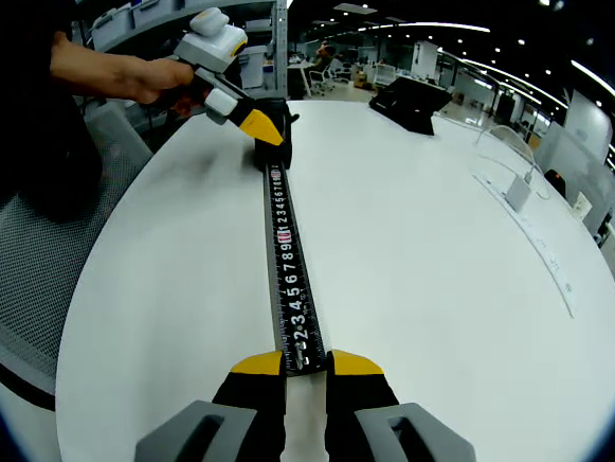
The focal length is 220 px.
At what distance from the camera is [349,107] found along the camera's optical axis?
1.787 feet

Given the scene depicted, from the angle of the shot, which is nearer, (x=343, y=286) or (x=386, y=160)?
(x=343, y=286)

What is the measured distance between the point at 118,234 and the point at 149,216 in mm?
48

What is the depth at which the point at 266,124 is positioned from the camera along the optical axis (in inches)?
9.00

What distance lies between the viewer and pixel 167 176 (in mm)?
279

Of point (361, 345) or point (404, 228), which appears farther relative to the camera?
point (404, 228)

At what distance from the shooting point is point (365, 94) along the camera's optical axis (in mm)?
3814

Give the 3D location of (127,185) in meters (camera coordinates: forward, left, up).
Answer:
(0.291, 0.311, 0.082)

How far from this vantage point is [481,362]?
109 mm

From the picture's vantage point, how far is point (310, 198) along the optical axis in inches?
9.24

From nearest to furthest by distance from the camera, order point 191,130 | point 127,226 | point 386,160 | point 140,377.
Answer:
1. point 140,377
2. point 127,226
3. point 386,160
4. point 191,130

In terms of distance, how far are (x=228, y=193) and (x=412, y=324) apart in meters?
0.223

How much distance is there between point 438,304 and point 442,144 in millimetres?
411

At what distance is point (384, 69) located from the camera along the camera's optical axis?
11.838 feet

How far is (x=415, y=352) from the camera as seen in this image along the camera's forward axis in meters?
0.123

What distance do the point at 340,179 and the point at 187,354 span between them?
0.776 feet

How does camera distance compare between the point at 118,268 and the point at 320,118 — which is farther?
the point at 320,118

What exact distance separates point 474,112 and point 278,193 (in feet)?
18.447

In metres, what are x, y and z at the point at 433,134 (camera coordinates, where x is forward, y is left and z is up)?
(0.437, -0.298, 0.234)

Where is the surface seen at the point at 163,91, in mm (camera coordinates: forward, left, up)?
(186, 169, 167)

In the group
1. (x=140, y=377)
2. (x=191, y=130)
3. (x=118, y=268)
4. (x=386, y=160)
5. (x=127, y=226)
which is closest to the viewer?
(x=140, y=377)

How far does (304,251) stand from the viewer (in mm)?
183

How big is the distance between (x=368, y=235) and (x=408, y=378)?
12.6 cm
